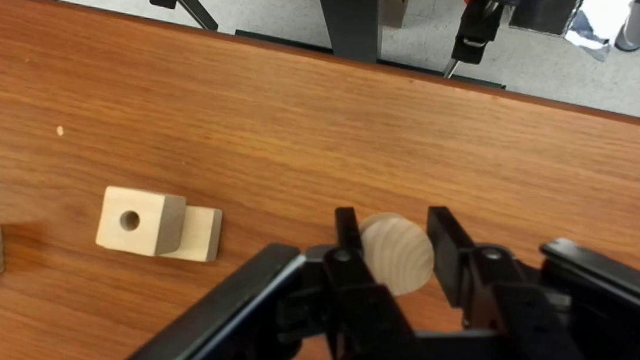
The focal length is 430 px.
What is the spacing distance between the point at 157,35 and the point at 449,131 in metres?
0.19

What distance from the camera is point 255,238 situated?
26.6 centimetres

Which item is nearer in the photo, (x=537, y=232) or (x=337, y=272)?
(x=337, y=272)

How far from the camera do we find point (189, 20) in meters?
1.07

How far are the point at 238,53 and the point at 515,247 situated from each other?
20.0 cm

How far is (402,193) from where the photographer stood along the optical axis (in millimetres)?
254

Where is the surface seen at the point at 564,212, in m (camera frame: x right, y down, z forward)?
(0.139, 0.019, 0.243)

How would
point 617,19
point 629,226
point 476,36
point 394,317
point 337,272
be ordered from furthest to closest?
point 476,36 → point 617,19 → point 629,226 → point 337,272 → point 394,317

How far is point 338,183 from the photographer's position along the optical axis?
0.26 meters

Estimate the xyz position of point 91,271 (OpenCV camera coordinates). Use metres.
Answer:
(-0.147, 0.059, 0.278)

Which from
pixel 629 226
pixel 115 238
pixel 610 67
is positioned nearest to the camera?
pixel 115 238

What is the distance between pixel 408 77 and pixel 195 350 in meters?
0.21

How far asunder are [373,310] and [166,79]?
0.23m

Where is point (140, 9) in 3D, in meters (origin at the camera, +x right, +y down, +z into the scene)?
(-0.442, -0.420, 1.081)

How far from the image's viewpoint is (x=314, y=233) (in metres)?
0.26

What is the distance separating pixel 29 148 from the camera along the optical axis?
28.2cm

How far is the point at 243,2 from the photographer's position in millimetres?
1053

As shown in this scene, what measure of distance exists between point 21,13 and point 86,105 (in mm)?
74

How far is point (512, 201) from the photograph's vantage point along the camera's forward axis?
24.6cm

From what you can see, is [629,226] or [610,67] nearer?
[629,226]

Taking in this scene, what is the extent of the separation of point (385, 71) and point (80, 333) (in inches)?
9.97

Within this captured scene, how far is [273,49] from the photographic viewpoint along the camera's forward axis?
0.26 meters

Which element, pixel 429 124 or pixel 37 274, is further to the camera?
pixel 37 274
